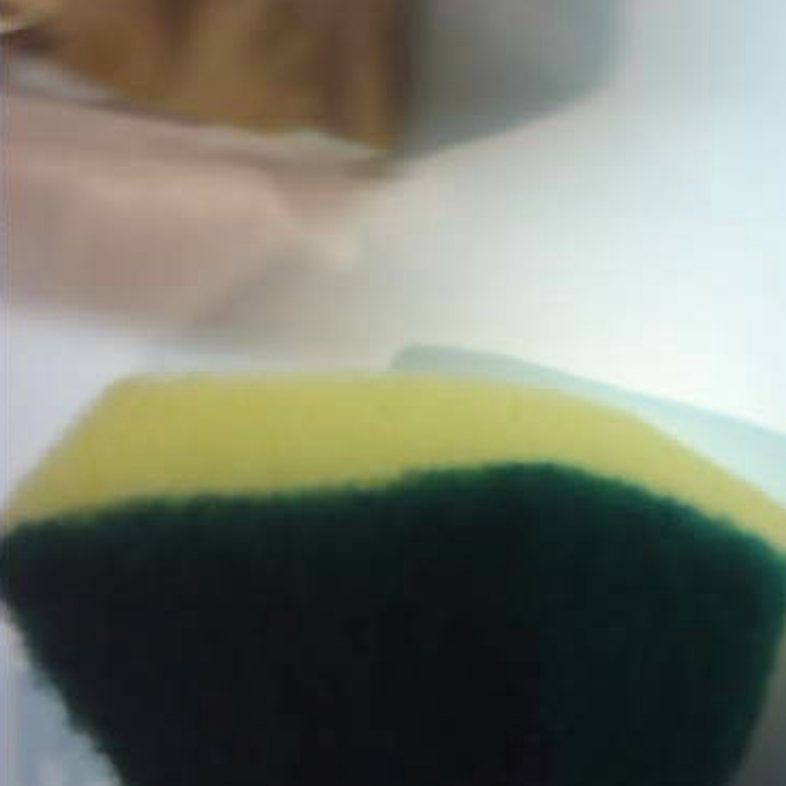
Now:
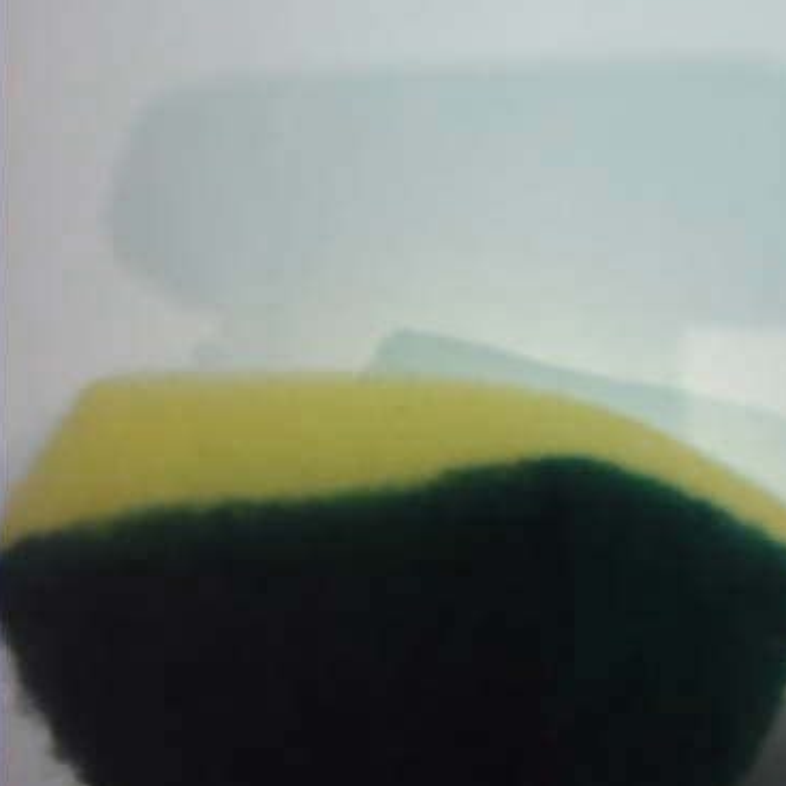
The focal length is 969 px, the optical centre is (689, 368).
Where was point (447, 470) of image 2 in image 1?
moved
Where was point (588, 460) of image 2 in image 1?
moved
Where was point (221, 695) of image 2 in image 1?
moved
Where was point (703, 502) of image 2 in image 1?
moved
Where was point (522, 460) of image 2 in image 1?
moved
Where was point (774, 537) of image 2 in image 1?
moved
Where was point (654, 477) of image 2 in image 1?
moved
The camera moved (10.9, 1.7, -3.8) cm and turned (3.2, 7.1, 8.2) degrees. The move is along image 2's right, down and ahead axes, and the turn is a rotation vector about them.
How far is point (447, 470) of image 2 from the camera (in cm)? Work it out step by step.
Same point in image 1: it moved, so can't triangulate
Depth by eye ≈ 8.9 cm
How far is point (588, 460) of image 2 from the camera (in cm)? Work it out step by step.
Same point in image 1: it moved, so can't triangulate
Depth by eye ≈ 8.9 cm
